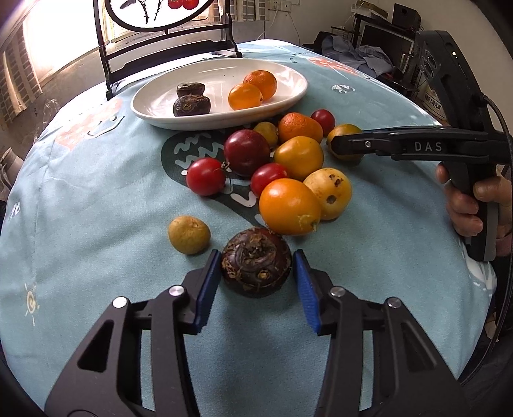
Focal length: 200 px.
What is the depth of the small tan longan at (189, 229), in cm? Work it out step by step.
Physical size ≈ 2.5 cm
Edges: (189, 215), (189, 255)
Size in the image = 255 − 215 = 40 px
Distance from the camera = focal length × physical size / size in the image = 200 × 2.5 / 40 = 12.5 cm
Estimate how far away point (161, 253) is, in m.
0.12
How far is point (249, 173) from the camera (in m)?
0.16
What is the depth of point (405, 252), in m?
0.12
